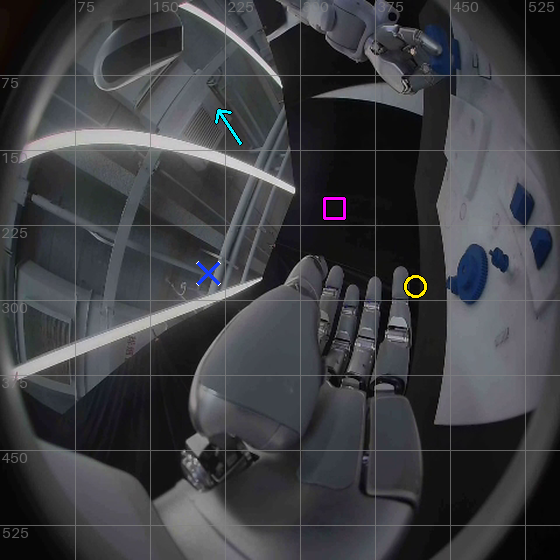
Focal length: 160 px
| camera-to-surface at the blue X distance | 2.44 m |
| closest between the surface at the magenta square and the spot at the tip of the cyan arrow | The surface at the magenta square |
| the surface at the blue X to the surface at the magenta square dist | 2.04 m |
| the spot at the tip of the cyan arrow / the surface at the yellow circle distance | 3.22 m |
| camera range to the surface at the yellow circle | 0.85 m |
